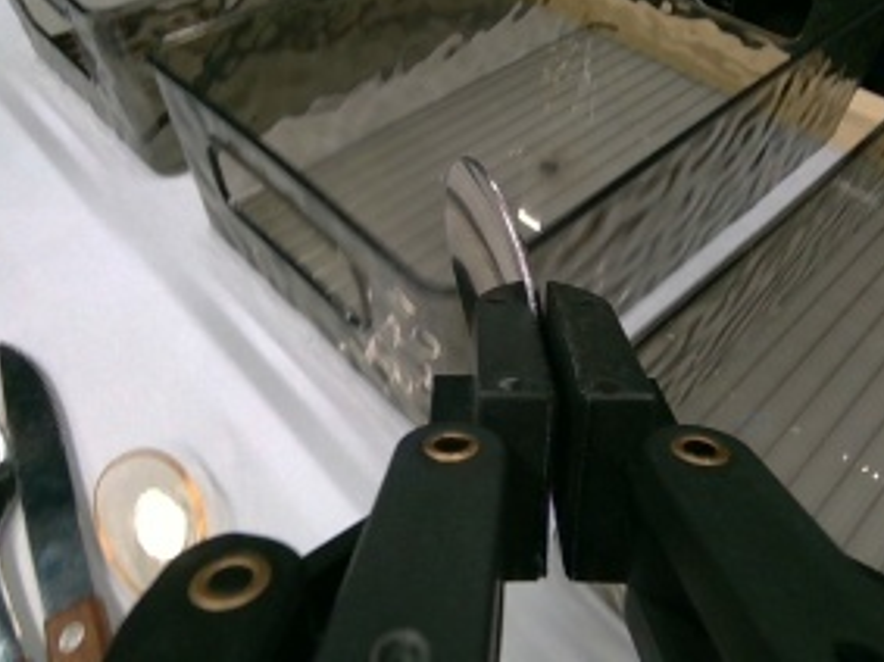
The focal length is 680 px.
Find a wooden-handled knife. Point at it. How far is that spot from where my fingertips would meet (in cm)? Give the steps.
Where the fingertips would meet: pixel (521, 327), depth ~ 11.2 cm
Wooden-handled knife: pixel (76, 607), depth ~ 17.3 cm
Forward = object depth - fingertip depth = 17.3 - 11.2 = 6.1 cm
Right of the fingertips ~ -10.9 cm
Down from the fingertips ~ 7.6 cm
Distance = sqrt(forward**2 + right**2 + down**2) = sqrt(6.1**2 + (-10.9)**2 + 7.6**2) = 14.6 cm
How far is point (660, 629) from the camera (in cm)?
6.5
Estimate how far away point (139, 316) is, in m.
0.248
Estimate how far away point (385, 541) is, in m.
0.055
